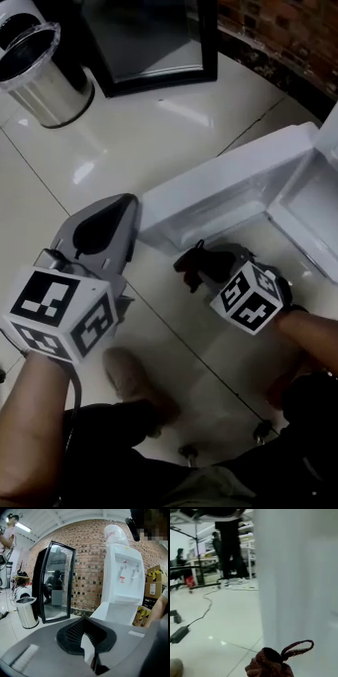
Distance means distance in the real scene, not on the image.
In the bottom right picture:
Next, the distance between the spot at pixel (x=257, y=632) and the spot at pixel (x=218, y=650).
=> Straight line: 18.9 cm.
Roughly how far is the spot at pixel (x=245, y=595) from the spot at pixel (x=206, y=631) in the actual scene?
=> I get 66.0 cm.
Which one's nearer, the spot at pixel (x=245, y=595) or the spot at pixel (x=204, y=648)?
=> the spot at pixel (x=204, y=648)
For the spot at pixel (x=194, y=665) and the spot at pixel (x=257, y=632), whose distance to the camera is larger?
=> the spot at pixel (x=257, y=632)
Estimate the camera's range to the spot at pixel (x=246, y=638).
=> The camera is 44.5 cm from the spot at pixel (x=246, y=638).
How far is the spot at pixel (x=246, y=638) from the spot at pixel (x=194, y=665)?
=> ~23.0 cm
